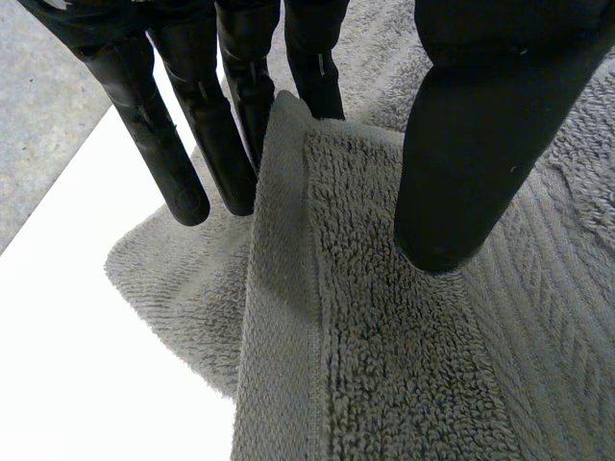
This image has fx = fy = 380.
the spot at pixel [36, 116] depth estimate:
19 inches
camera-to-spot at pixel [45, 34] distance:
19 inches
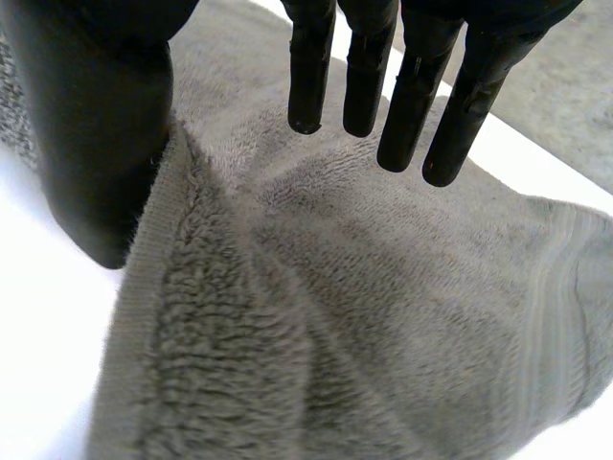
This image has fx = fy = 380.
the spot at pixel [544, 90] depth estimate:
21 inches
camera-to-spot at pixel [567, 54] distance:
20 inches
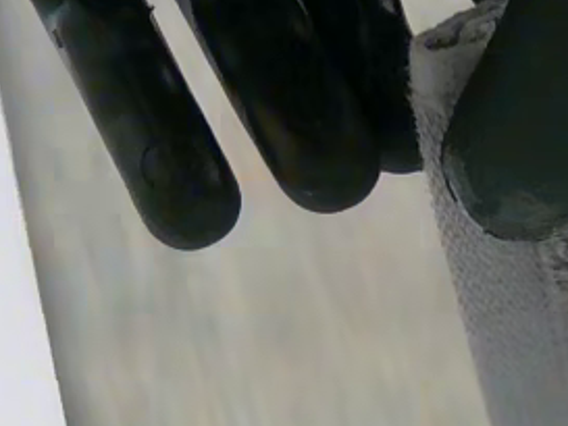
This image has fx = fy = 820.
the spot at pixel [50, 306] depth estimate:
25 inches
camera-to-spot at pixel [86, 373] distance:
25 inches
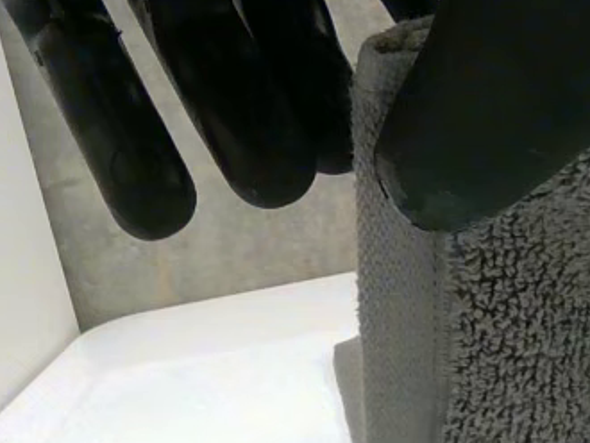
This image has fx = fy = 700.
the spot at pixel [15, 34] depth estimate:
26 inches
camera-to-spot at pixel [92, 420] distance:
18 inches
